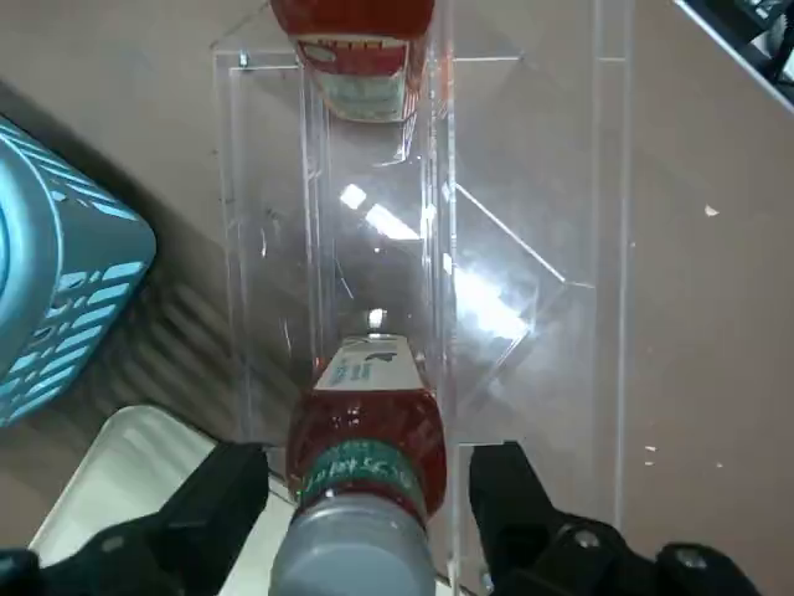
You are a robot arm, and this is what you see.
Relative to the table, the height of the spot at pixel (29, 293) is 175 mm.
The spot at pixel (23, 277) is 178 mm above the table.
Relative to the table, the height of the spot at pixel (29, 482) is 0 mm.
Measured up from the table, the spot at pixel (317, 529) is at 270 mm.
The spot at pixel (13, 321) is 176 mm above the table.
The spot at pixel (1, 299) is 180 mm above the table.
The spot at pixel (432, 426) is 200 mm above the table.
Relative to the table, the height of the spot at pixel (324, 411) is 203 mm.
